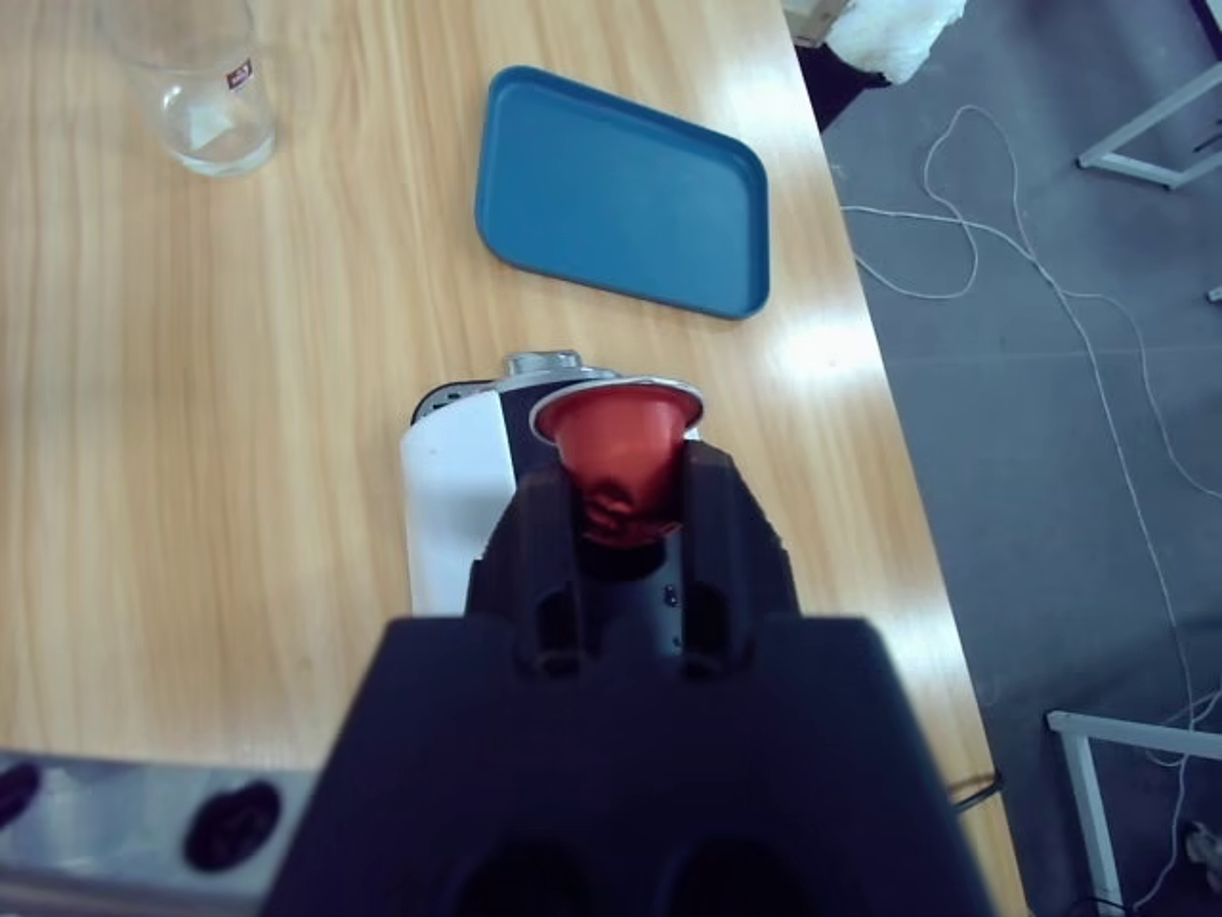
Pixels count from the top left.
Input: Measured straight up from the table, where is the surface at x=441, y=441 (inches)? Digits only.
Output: 7.8
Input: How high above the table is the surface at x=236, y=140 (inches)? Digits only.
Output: 0.9
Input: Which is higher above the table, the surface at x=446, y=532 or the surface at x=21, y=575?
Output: surface at x=446, y=532
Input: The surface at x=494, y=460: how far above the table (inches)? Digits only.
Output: 8.3
